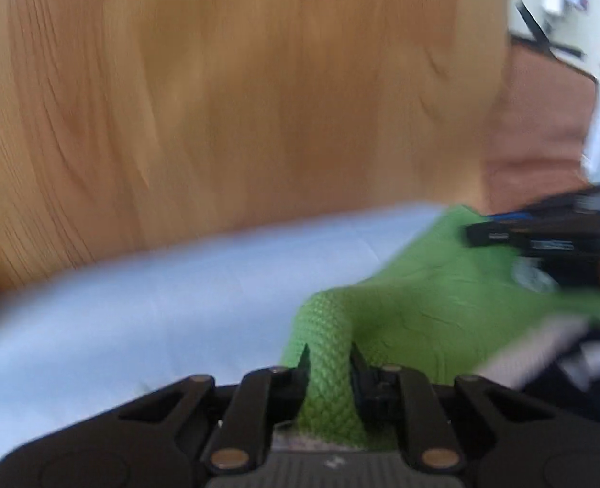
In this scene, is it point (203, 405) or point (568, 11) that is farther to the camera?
point (568, 11)

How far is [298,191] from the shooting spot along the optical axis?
1.315 feet

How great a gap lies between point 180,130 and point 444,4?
313mm

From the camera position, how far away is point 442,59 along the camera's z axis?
1.141 feet

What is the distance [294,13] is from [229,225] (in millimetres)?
235

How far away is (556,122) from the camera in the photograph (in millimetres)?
453

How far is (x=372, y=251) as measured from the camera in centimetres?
38.5

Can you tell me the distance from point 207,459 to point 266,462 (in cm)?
1.2

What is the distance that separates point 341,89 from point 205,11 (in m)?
0.16

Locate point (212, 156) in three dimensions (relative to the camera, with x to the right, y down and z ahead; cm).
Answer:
(-8.9, -8.8, 34.4)

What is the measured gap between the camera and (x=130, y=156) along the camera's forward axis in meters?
0.31

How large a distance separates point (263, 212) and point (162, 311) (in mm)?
156

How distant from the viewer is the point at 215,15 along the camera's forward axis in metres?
0.27

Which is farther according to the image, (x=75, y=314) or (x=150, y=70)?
(x=75, y=314)

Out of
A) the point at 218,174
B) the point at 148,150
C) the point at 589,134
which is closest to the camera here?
the point at 148,150

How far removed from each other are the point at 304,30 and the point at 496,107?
274 mm

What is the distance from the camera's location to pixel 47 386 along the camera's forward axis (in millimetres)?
240

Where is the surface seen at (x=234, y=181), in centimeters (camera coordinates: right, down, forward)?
(-6.9, -6.5, 36.8)

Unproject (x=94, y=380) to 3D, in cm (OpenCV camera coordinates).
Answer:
(-17.7, 11.0, 25.0)

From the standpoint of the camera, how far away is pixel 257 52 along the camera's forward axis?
0.988 feet

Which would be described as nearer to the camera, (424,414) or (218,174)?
(424,414)

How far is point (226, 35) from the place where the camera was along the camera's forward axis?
28.2 centimetres

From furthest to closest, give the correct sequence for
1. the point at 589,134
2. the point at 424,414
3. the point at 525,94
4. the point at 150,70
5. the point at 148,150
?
the point at 589,134 > the point at 525,94 > the point at 148,150 > the point at 150,70 > the point at 424,414
